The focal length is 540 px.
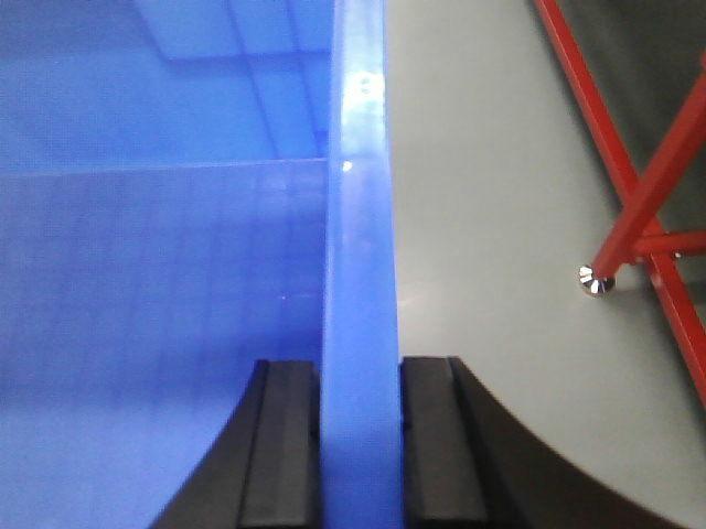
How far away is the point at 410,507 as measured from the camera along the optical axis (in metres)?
0.083

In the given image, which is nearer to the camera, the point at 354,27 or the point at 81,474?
the point at 354,27

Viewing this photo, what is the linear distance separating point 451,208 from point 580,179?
261 millimetres

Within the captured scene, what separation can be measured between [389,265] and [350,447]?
3.5 centimetres

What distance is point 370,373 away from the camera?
0.358 feet

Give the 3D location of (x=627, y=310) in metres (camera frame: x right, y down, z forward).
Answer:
(0.518, 0.119, 1.036)

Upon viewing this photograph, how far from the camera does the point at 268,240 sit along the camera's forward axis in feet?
1.017

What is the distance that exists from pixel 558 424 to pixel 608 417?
0.093 meters

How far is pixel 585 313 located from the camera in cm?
103.5

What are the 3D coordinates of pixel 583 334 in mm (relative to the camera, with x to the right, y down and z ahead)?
(433, 164, 1031)

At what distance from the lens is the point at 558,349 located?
1.028 metres

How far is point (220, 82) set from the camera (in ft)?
0.936

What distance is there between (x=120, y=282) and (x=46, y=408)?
72 mm

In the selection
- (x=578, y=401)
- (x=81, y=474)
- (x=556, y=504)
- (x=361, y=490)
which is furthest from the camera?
(x=578, y=401)

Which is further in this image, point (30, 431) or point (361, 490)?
point (30, 431)

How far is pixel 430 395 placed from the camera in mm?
105

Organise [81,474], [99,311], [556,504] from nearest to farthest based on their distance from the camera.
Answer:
1. [556,504]
2. [81,474]
3. [99,311]

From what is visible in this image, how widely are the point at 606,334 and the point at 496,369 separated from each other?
0.216m

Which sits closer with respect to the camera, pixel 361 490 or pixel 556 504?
pixel 556 504

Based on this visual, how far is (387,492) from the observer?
97 millimetres

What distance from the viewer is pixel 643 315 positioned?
3.393 ft

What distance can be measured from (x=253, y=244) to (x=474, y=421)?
0.223 meters

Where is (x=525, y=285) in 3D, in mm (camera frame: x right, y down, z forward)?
(330, 74, 1042)
